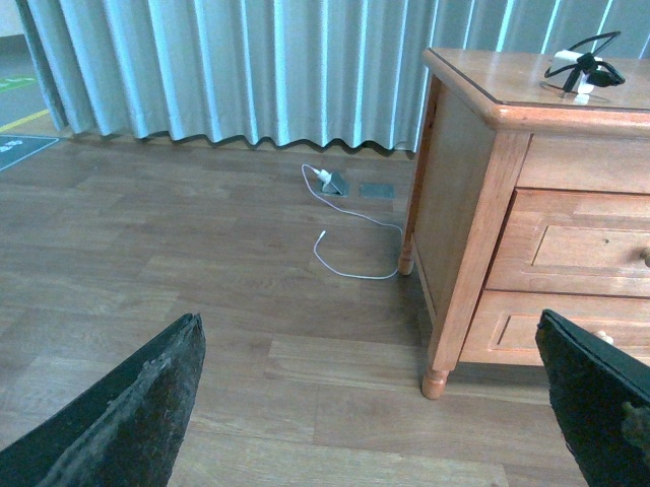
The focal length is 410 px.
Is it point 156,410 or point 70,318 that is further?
point 70,318

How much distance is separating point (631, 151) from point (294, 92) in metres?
1.317

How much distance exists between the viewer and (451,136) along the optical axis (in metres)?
0.595

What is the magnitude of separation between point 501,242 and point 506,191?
0.236 ft

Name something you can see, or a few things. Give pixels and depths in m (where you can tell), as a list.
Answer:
- charger [582,80]: 0.426 m
- thin white cable [322,235]

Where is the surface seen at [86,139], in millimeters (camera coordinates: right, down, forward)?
(-993, -460, 1676)

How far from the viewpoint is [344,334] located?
2.763 ft

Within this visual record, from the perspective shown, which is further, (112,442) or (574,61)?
(574,61)

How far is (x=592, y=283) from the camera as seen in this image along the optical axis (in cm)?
52.9

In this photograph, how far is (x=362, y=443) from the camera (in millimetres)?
643

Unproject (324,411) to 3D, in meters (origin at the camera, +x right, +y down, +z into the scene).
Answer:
(0.000, 0.276, 0.690)

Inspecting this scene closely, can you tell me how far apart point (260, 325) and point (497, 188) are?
0.567 metres

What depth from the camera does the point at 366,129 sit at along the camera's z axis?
164.2 centimetres

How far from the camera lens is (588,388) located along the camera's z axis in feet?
0.261

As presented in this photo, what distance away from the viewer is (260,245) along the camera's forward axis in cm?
109.7

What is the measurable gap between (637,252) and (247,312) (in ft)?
2.269

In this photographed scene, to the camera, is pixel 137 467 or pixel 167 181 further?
pixel 167 181

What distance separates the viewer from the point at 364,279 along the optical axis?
995 mm
